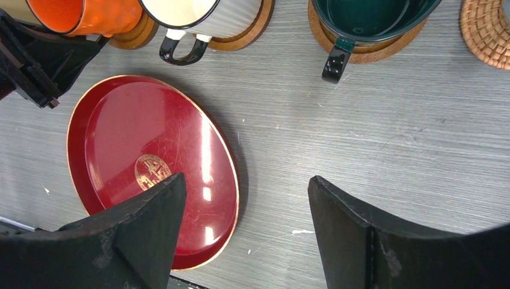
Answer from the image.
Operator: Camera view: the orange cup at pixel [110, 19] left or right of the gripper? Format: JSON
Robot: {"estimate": "left"}
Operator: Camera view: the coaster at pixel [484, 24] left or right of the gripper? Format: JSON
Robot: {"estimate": "right"}
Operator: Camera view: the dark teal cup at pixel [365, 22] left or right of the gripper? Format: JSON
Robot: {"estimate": "right"}
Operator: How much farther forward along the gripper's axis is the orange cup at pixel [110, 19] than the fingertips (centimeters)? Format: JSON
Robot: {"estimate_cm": 20.4}
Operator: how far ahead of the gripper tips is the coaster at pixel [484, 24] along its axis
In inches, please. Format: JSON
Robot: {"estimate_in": 5.7}
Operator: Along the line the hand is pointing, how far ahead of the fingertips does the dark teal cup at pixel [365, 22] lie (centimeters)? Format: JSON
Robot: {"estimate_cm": 17.1}
